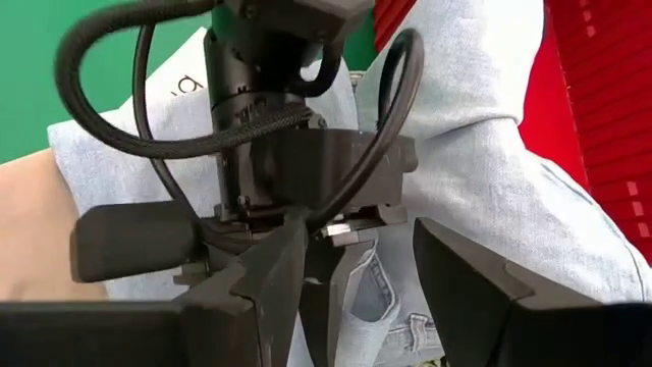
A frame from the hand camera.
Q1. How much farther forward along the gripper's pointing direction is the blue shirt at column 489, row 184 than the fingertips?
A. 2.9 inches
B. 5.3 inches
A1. B

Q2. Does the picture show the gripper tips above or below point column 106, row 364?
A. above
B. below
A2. A

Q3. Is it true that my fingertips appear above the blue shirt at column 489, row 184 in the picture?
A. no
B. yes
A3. A

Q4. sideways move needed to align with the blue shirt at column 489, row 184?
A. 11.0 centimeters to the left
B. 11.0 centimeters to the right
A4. B

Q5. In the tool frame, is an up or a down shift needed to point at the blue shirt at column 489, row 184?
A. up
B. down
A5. B

